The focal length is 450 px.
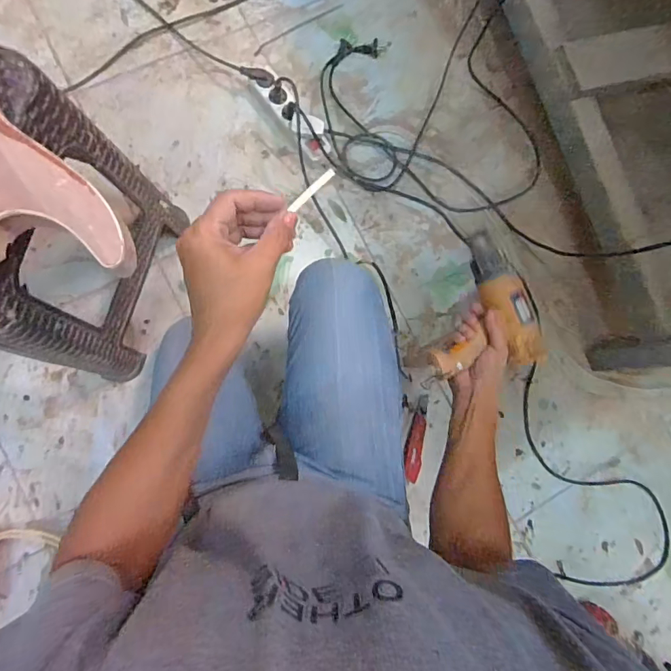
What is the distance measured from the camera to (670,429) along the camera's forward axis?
93.6 centimetres

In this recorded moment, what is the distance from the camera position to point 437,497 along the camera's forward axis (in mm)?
548

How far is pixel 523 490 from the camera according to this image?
903 millimetres

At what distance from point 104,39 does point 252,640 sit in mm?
1139

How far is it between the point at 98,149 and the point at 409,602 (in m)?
0.618

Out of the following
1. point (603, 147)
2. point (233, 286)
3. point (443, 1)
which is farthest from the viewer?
point (443, 1)

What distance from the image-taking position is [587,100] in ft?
2.524

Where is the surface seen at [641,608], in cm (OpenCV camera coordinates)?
(61.6, 55.0, 89.9)

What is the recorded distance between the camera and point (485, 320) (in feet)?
2.133

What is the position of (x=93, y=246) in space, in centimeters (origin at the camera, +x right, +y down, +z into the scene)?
(-21.7, -8.0, 39.9)

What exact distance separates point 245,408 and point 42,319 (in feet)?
0.980

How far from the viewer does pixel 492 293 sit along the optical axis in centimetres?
65.6

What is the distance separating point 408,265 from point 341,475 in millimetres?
522

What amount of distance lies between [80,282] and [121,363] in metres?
0.262

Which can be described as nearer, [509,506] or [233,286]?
[233,286]

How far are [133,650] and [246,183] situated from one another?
852mm

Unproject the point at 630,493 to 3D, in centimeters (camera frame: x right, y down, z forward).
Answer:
(61.8, 33.1, 93.5)

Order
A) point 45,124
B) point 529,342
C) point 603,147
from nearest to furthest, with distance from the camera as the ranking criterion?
point 45,124 → point 529,342 → point 603,147

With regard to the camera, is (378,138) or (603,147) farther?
(378,138)

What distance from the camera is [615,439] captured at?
0.938 meters

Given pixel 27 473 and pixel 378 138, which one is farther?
pixel 378 138

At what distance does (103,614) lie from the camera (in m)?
0.288

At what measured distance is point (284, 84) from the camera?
2.942ft
